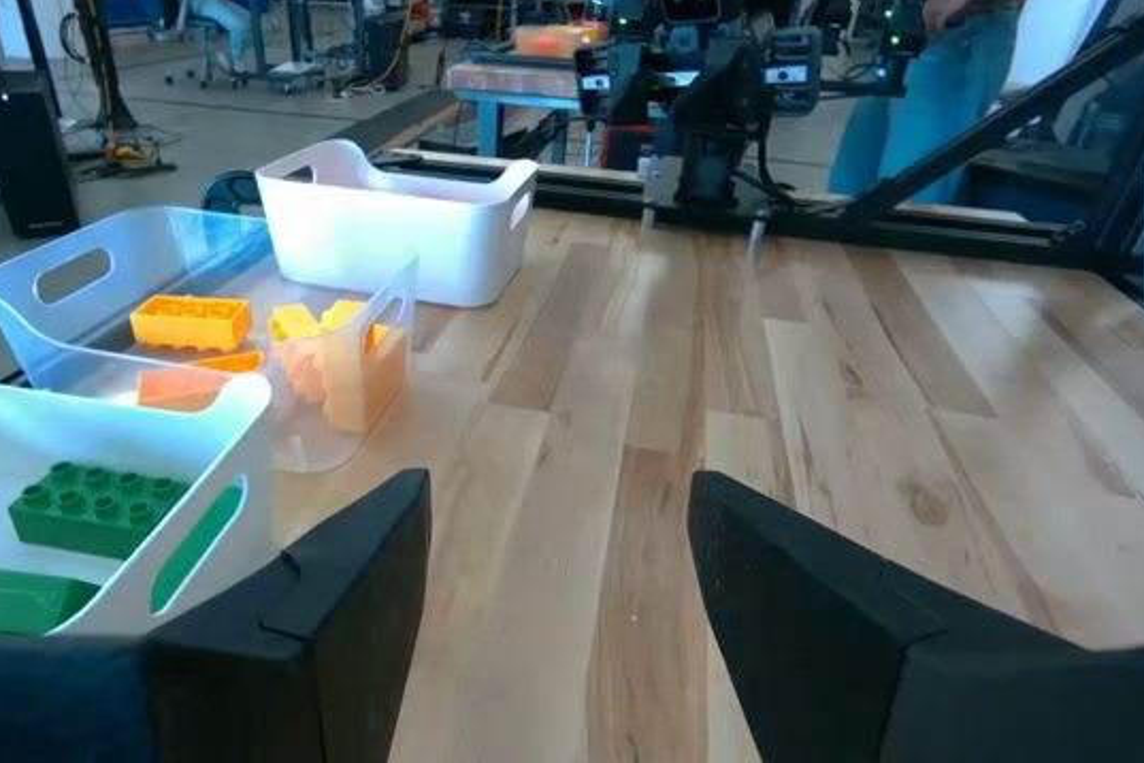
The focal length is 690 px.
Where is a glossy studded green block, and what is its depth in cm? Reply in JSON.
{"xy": [90, 510], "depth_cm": 28.5}
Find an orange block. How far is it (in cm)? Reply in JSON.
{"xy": [171, 388], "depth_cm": 33.2}
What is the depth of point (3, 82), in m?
2.866
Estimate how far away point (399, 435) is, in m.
0.380
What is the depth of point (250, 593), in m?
0.066
